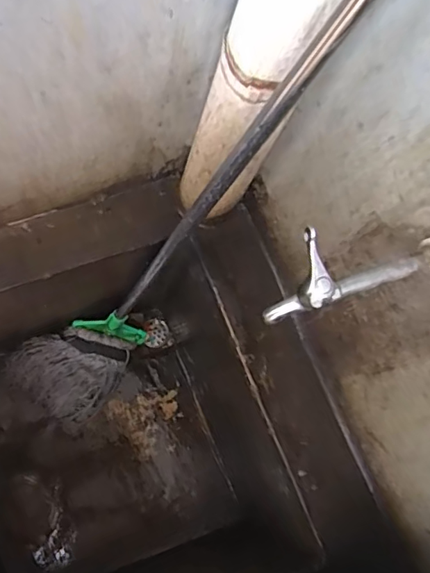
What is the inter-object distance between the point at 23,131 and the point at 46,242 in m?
0.248

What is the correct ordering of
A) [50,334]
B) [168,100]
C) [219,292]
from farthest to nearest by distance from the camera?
1. [50,334]
2. [219,292]
3. [168,100]

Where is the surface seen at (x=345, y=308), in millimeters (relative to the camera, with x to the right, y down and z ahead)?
(169, 39, 765)

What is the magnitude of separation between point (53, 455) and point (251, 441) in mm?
490

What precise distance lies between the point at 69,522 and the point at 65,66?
3.309 ft

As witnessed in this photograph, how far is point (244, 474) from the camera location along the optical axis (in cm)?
121.5

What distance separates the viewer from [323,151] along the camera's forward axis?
716 mm

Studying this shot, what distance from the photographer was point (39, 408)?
119.7 centimetres

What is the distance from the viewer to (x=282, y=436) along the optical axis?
32.36 inches

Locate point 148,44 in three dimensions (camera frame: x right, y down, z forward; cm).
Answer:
(-8.6, -27.1, 60.6)

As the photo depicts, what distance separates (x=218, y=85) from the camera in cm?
65.1

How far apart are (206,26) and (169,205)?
1.149 feet

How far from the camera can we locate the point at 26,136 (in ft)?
2.149

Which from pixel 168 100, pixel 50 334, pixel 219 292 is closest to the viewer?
pixel 168 100

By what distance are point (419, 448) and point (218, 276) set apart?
1.296 feet

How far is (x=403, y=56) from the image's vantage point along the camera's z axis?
55.8 cm

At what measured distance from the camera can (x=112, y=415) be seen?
123.3 centimetres

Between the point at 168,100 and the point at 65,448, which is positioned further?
the point at 65,448

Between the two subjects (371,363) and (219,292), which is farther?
(219,292)

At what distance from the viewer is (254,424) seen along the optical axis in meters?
1.242

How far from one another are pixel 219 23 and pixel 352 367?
1.630 ft

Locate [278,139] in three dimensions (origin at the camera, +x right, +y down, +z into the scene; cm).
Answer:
(7.5, -20.1, 78.3)
